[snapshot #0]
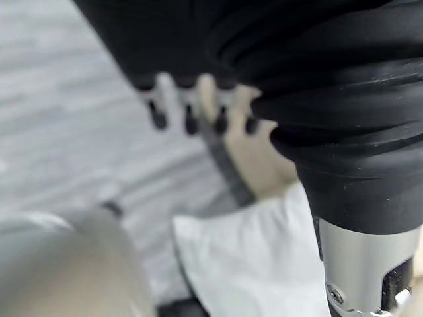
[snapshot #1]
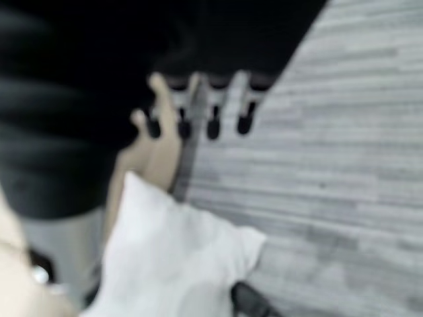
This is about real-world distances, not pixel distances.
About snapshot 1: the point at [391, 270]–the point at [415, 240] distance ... 8.2 cm.
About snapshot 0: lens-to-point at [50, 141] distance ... 51.9 cm.
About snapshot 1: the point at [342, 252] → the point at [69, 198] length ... 56.5 cm.
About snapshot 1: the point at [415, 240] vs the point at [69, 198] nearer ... The point at [69, 198].
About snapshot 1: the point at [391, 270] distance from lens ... 42.7 cm.
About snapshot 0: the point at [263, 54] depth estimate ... 6.2 cm.
